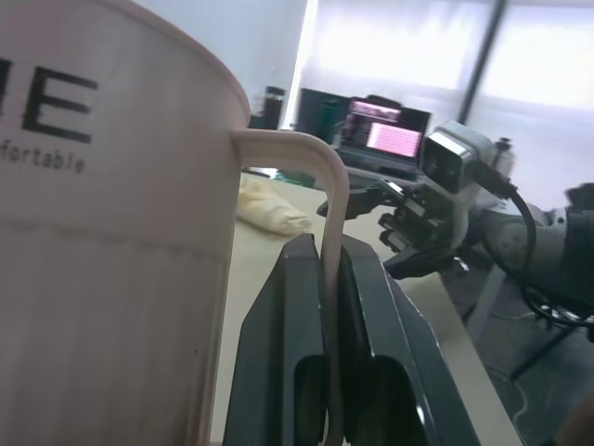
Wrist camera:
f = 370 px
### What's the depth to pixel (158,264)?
Approx. 75 mm.

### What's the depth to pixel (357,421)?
Approx. 64 mm.

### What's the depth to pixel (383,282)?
Approx. 70 mm.

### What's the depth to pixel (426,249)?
Approx. 321 mm.

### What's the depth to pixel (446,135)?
Approx. 287 mm.

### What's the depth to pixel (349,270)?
Approx. 75 mm.

